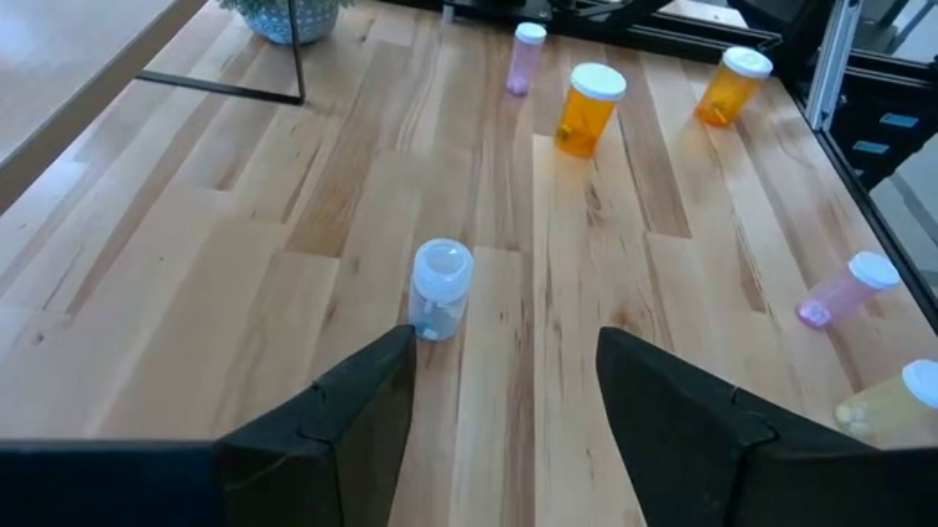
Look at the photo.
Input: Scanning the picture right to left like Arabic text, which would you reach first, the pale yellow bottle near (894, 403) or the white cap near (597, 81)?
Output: The pale yellow bottle.
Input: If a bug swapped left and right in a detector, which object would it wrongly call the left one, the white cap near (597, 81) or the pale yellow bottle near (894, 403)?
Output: The pale yellow bottle.
